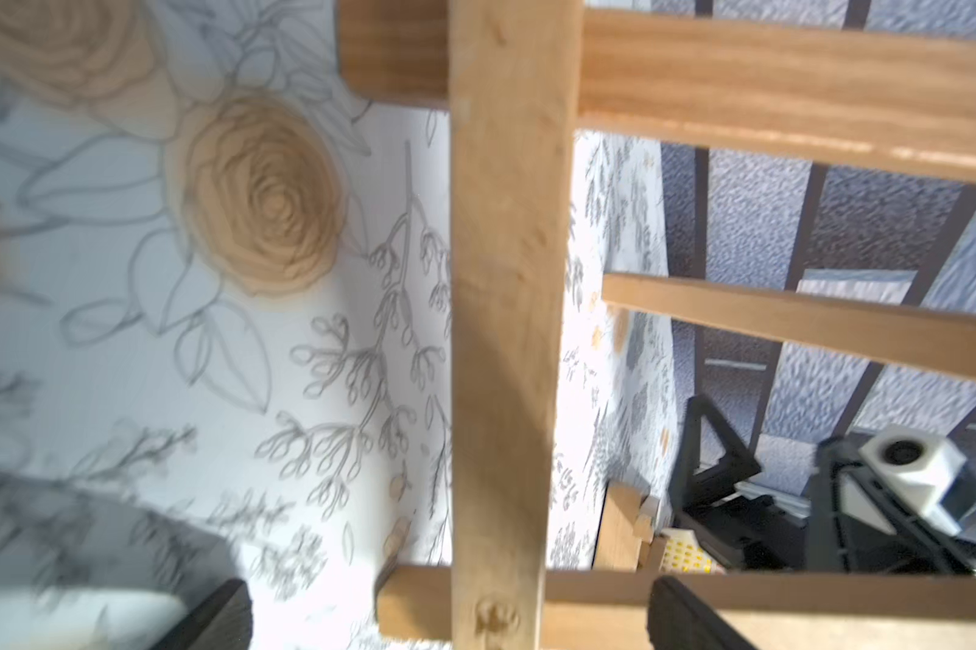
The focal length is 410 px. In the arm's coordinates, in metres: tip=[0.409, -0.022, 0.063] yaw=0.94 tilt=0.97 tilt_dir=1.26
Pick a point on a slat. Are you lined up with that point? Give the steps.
Slat: pixel (911, 104)
Going straight down, the gripper lands at: (331, 531)
Offset right in the image: about 0.051 m
Offset up in the image: about 0.097 m
Image right, in the arm's axes = (cos(yaw), sin(yaw)) = (cos(0.94), sin(0.94)) = (0.590, 0.808)
Image up, in the arm's axes = (-sin(yaw), cos(yaw)) = (-0.808, 0.590)
Move = offset right * image right + offset up * image up = 0.051 * (0.590, 0.808) + 0.097 * (-0.808, 0.590) = (-0.048, 0.098) m
New position = tip + move = (0.409, -0.022) + (-0.048, 0.098) = (0.361, 0.076) m
Length of the move = sqrt((-0.048)^2 + 0.098^2) = 0.109 m
Lined up (within 0.02 m)? 0.109 >= 0.02, so no
